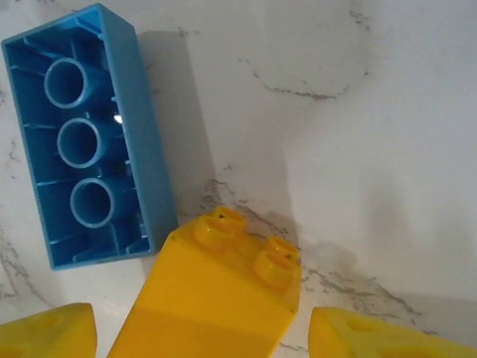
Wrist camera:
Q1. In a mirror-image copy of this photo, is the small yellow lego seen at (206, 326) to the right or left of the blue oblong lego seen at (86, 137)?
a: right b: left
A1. b

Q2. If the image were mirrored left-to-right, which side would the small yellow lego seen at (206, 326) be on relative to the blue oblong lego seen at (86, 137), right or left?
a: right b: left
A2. b

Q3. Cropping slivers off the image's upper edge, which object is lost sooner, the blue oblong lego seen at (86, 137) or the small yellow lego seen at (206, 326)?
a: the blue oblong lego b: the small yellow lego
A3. a

